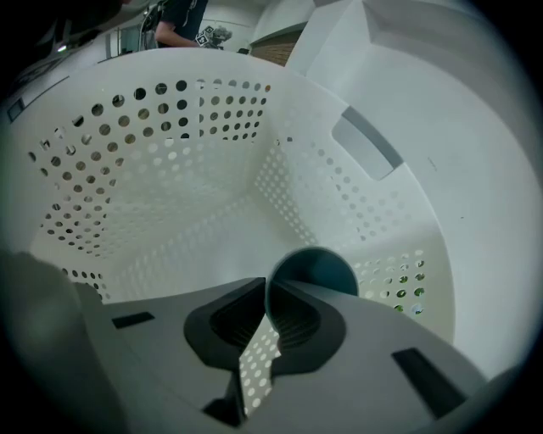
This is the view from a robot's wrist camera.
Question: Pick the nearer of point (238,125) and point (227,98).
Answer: Point (227,98)

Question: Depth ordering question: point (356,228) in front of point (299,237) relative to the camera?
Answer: Yes

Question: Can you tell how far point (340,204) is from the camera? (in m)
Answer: Approximately 0.153m

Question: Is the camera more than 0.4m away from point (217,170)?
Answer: No

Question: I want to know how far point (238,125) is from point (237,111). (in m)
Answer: Approximately 0.019m

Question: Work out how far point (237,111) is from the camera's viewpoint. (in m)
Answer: Approximately 0.117m

